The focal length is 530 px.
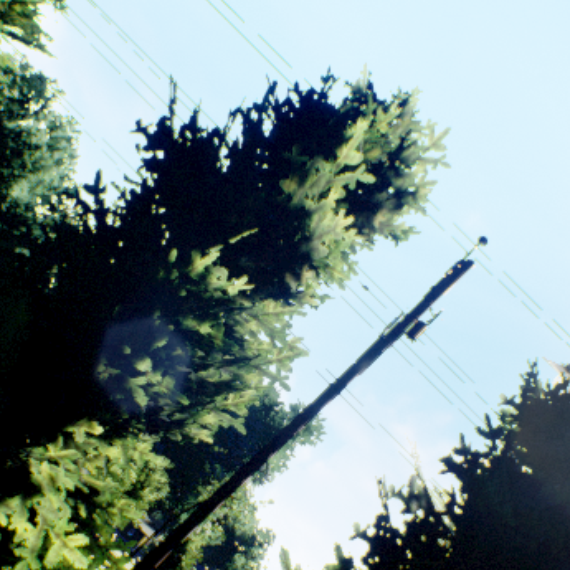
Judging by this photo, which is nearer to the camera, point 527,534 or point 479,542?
point 527,534

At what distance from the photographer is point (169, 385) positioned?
206 inches

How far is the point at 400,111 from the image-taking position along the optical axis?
8.76m

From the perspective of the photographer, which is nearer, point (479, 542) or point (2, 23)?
point (479, 542)

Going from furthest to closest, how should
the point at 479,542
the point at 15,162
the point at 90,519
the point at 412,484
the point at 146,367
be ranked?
the point at 15,162 → the point at 412,484 → the point at 479,542 → the point at 90,519 → the point at 146,367

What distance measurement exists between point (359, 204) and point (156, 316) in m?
3.79

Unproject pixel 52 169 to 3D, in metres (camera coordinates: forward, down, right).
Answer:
(61.67, -12.13, -25.81)

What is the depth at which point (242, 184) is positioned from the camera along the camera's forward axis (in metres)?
7.09

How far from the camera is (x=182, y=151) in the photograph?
6490 mm

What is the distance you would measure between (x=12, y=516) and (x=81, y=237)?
2877 millimetres

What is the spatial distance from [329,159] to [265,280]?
166 cm

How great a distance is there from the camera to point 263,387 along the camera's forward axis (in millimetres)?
6681

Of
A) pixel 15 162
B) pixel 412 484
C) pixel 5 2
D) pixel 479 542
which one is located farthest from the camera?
pixel 15 162

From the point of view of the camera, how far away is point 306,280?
7058 millimetres

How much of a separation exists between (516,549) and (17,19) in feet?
32.3

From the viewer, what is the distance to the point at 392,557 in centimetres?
575

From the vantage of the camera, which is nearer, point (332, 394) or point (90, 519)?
point (90, 519)

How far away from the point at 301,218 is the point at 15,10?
561 centimetres

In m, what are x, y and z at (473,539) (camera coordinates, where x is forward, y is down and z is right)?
(5.61, 2.90, 2.15)

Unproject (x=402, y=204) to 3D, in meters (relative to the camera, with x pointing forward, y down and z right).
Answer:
(7.46, -1.02, 1.58)

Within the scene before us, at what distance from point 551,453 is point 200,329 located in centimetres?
451

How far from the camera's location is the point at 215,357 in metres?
6.85

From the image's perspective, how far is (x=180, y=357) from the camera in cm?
590
